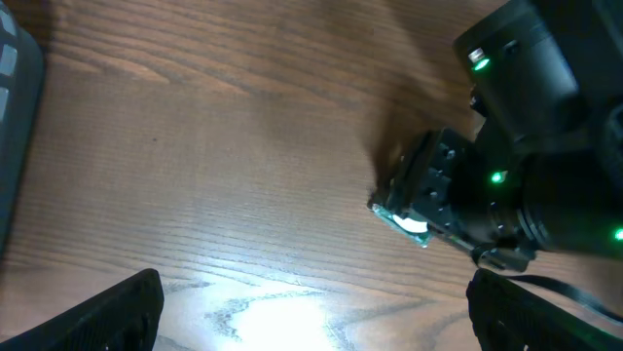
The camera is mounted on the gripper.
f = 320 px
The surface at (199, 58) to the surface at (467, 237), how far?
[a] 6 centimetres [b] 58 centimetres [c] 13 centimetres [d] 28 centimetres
[d]
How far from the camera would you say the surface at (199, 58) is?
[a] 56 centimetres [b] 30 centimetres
[b]
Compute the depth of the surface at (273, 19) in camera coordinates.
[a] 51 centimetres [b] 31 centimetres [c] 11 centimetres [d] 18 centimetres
[b]
